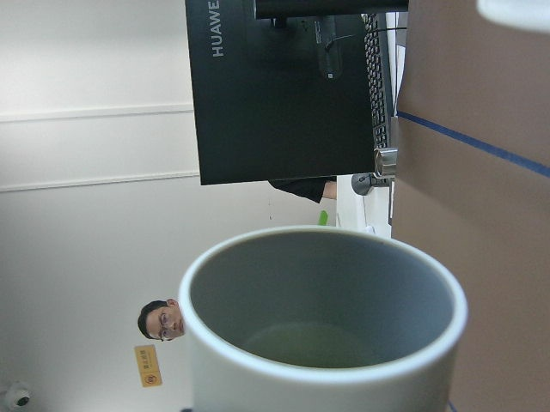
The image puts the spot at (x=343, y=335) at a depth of 15.5 cm.
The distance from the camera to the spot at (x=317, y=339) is 15.7 cm.
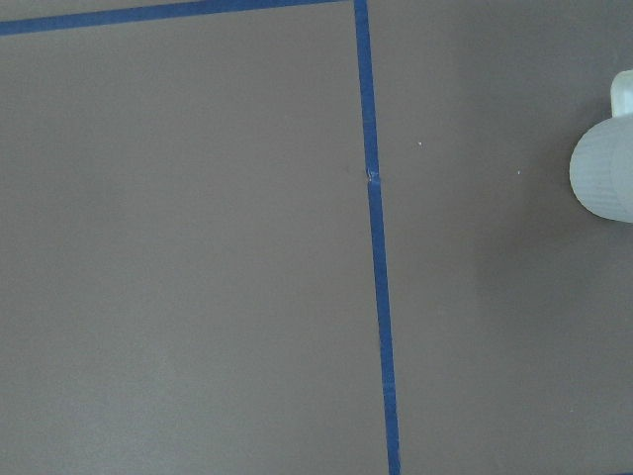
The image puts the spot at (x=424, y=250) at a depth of 35.8 cm.
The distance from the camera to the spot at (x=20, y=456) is 37.8 cm.
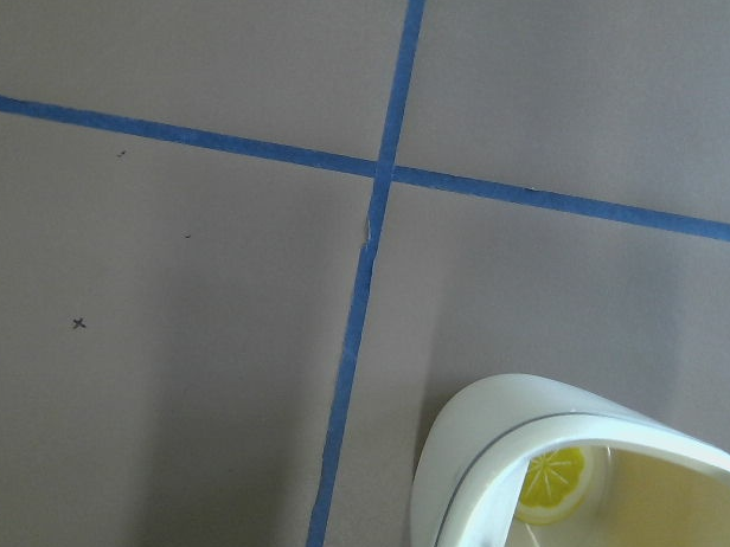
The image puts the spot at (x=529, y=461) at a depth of 19.5 cm.
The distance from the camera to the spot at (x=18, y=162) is 33.6 cm.
